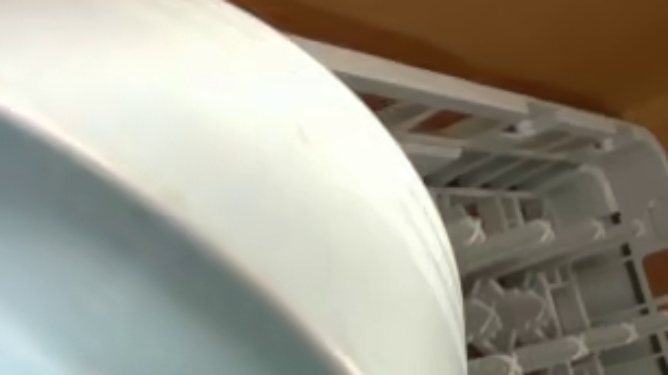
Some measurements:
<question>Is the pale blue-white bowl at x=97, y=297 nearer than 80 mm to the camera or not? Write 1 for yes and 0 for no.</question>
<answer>0</answer>
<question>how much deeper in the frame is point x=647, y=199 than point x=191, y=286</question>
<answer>Point x=647, y=199 is farther by 280 mm.</answer>
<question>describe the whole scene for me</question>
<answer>a big, smooth, pale rounded object that looks like a bowl or dish fills the left side, very close to the camera and blurry. to the right of it is a light grey plastic rack with slats and rows of small prongs. the surface around the rack is a warm orange-brown.</answer>
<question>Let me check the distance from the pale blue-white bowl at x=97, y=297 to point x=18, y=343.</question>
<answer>My estimate is 16 mm.</answer>
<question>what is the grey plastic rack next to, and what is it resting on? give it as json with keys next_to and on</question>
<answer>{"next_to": "pale rounded bowl-like object", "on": "orange-brown surface"}</answer>
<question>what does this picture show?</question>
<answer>it's a close-up of a pale, curved dish-like object in front of a grey plastic rack on an orange-brown surface.</answer>
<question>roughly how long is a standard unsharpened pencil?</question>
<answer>a standard new pencil is about 19 cm long, or around 7.5 inches.</answer>
